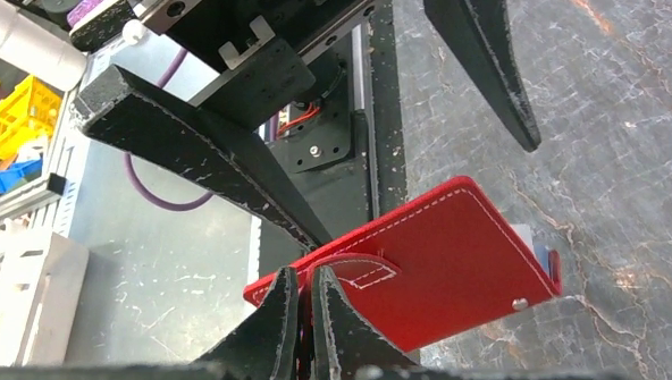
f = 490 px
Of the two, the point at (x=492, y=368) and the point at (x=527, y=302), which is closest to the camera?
The point at (x=527, y=302).
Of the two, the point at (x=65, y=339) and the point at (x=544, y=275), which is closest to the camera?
The point at (x=544, y=275).
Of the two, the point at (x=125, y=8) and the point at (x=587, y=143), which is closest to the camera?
The point at (x=587, y=143).
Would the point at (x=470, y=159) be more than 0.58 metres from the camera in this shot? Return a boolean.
False
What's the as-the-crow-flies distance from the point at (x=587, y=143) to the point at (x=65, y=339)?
0.58 metres.
